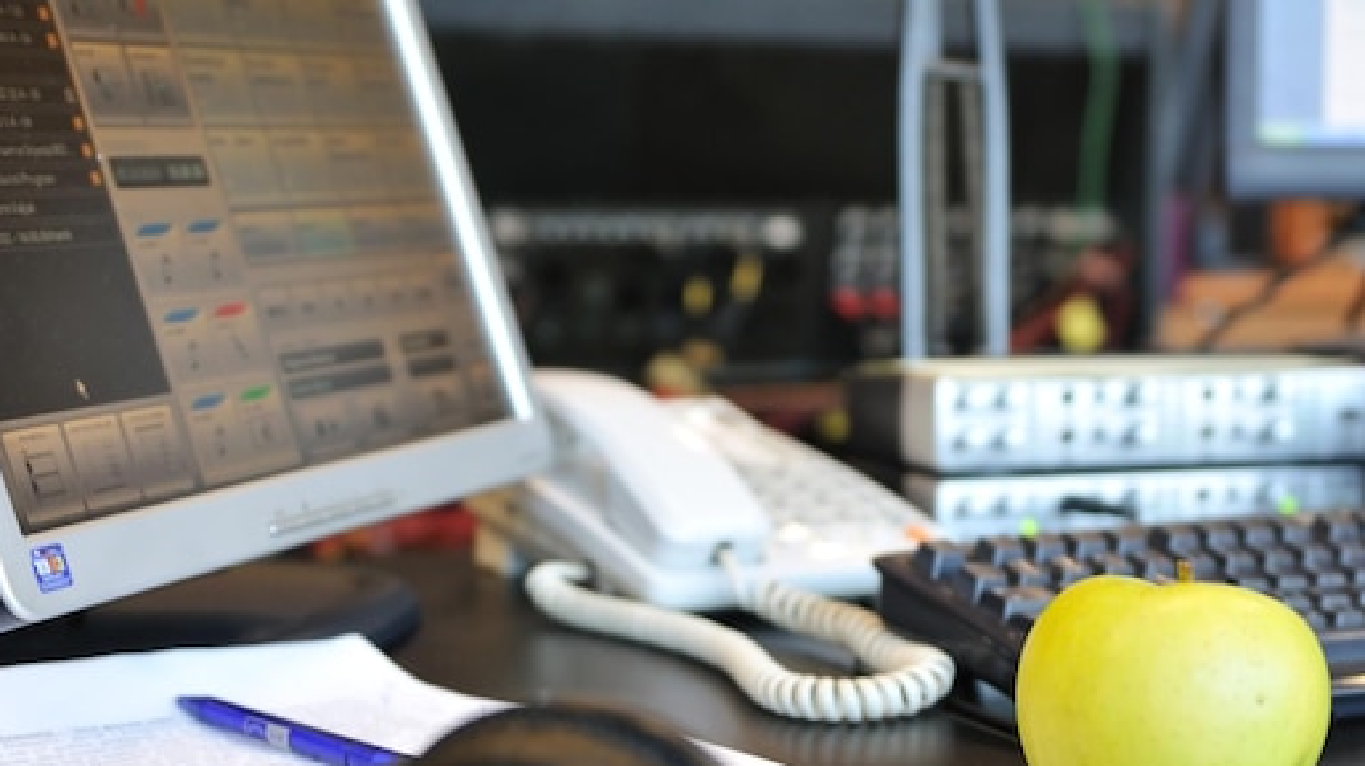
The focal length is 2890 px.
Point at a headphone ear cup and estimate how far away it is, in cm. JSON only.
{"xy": [576, 764], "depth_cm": 57.1}
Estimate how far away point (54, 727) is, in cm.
83.6
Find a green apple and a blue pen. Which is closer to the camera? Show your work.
Green apple: at (1170, 716), depth ≈ 71.6 cm
Blue pen: at (292, 735), depth ≈ 82.2 cm
Comparison: 71.6 < 82.2
Closer to the camera: green apple
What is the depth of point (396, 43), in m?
1.06
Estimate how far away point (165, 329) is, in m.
0.92
